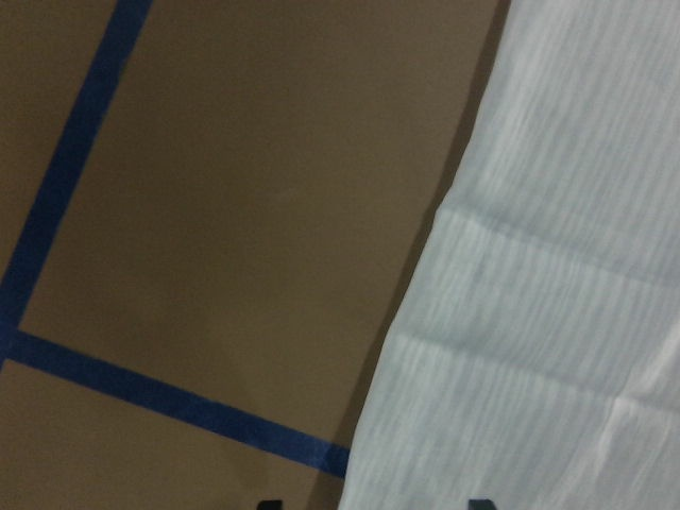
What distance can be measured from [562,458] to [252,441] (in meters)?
0.11

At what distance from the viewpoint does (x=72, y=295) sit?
15.5 centimetres

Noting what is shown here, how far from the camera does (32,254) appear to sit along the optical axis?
15.3cm

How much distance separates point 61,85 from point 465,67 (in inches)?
5.08

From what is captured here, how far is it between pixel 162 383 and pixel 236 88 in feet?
0.32

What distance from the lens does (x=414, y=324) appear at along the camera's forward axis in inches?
6.47

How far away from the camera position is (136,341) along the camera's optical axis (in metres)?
0.16

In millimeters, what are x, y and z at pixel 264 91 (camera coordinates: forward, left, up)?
(158, 24, 53)

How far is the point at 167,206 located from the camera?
157mm

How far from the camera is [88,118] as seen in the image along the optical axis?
0.504 ft

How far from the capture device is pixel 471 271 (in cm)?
16.5

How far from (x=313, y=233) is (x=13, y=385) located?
10.6 cm

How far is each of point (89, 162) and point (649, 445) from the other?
0.694 feet

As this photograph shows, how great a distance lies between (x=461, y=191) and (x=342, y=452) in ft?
0.31

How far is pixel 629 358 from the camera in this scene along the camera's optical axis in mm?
171

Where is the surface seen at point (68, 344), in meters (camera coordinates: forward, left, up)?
(0.155, 0.086, -0.027)

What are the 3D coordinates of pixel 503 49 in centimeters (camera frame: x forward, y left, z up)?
(16.5, -5.4, 7.0)

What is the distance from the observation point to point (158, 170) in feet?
0.51
